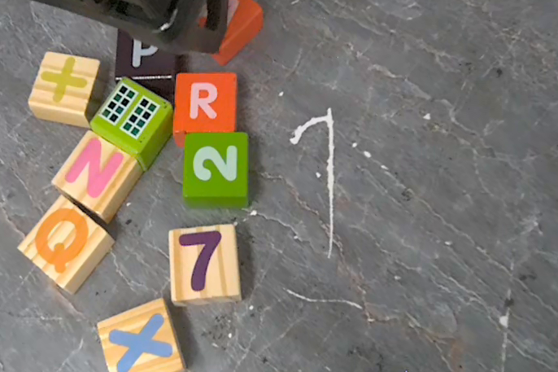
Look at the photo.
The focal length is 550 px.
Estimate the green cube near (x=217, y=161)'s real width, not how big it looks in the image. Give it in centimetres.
Maybe 3.0 centimetres.
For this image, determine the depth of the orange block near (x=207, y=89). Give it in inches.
It's 10.2 inches away.
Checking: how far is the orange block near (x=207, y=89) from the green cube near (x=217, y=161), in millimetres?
My estimate is 35 millimetres.
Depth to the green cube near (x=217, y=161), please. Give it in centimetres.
Approximately 24.6 centimetres.
